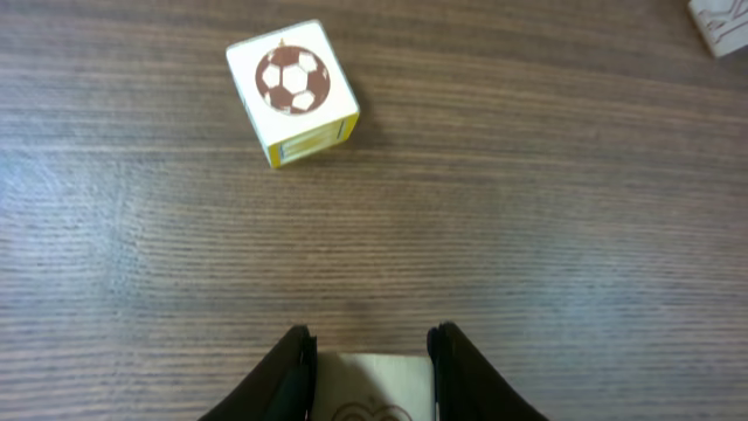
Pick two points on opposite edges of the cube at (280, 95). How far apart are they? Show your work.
Actual size: about 3.0 cm
Opposite edges: (246, 109), (342, 71)
Apparent size = sqrt((342 - 246)^2 + (109 - 71)^2) = 103 px
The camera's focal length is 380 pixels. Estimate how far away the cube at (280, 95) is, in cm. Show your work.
Distance from the camera = focal length * actual size / apparent size = 380 * 3.0 / 103 = 11.1 cm
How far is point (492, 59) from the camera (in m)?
0.158
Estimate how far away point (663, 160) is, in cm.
16.9
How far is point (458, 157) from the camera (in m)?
0.150
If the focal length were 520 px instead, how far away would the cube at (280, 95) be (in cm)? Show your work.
Distance from the camera = focal length * actual size / apparent size = 520 * 3.0 / 103 = 15.1 cm
